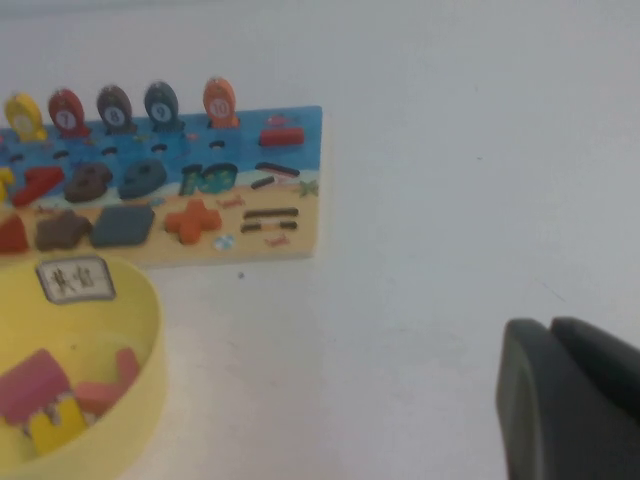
In this image, the depth of the spot at pixel (585, 47) is roughly 20 in.
Of the pair the spot at pixel (215, 158) and the spot at pixel (576, 250), the one farther out is the spot at pixel (215, 158).
The distance separating the spot at pixel (246, 164) and the spot at pixel (576, 250) is roughly 9 in.
In this image, the depth of the spot at pixel (246, 164) is roughly 17 in.
The Euclidean distance from the spot at pixel (215, 158) to the spot at pixel (51, 91) measures 9 in.
Comparing the spot at pixel (392, 101) and the spot at pixel (51, 91), the more distant object is the spot at pixel (51, 91).
The spot at pixel (267, 231) lies at roughly 15 in from the camera.
